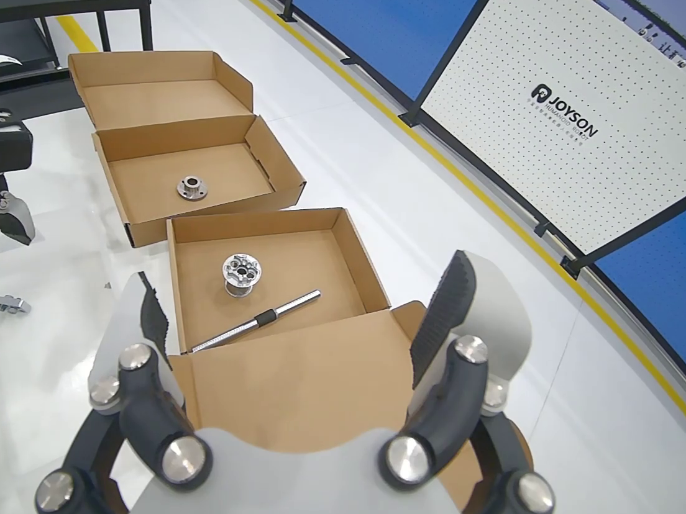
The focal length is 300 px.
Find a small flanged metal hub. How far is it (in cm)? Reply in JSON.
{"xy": [240, 268], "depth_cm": 45.7}
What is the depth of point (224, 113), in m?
0.659
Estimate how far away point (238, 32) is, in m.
1.738
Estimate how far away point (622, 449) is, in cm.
110.4
